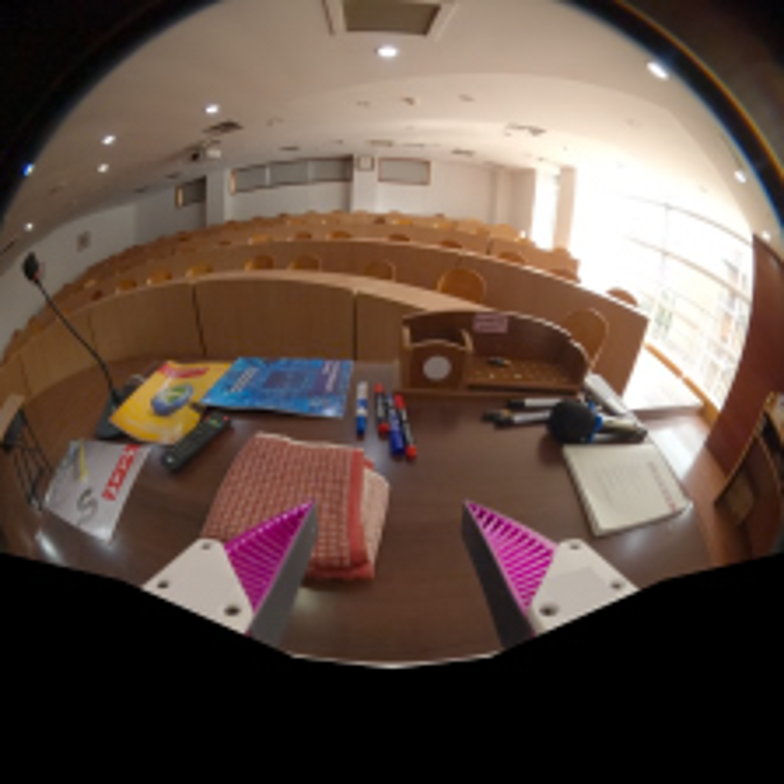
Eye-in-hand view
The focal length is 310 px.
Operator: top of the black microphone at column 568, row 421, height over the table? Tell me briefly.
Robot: Its top is 5.9 cm up.
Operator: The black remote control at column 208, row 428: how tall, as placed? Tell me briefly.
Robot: It stands 2.5 cm high.
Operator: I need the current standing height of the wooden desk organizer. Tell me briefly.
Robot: I'd say 11.9 cm.
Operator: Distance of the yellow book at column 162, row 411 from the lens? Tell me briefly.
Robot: Depth: 47.6 cm.
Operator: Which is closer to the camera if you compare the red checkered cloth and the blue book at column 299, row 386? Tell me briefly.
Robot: The red checkered cloth.
